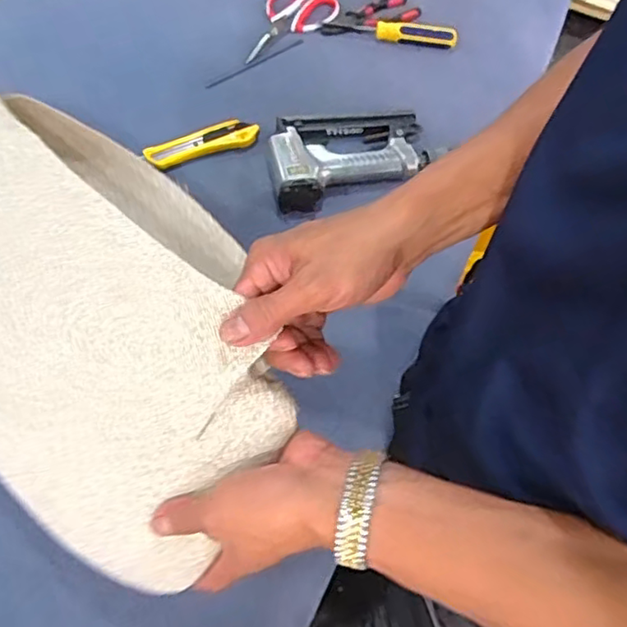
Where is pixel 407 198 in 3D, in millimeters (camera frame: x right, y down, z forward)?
(56, -69, 360)

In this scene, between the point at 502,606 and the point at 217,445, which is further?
the point at 217,445

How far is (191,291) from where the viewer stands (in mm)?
376

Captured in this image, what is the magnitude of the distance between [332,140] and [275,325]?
448 mm

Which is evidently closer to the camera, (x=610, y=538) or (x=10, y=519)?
(x=610, y=538)

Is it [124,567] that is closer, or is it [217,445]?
[217,445]

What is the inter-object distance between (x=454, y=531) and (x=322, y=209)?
45.4 cm

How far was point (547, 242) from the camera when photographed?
0.319 m

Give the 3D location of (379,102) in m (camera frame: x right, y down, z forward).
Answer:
(0.091, -0.292, 0.824)

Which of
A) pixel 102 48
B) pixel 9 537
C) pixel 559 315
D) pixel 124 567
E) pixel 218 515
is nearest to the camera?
pixel 559 315

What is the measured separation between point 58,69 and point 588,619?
82.2cm

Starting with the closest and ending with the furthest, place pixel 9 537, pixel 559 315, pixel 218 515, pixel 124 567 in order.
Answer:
pixel 559 315 → pixel 218 515 → pixel 124 567 → pixel 9 537

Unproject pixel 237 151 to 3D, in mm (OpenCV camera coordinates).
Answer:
(-93, -199, 733)

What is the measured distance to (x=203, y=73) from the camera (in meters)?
0.796

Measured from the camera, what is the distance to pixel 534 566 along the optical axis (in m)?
0.303

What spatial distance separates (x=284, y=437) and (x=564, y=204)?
20.8 cm

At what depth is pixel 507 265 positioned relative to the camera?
1.175 feet

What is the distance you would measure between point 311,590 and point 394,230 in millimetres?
310

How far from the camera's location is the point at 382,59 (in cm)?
84.9

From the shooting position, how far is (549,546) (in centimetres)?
30.6

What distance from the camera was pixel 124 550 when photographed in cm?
41.9

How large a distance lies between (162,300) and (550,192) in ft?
0.779

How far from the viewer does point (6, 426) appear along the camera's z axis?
0.456 metres
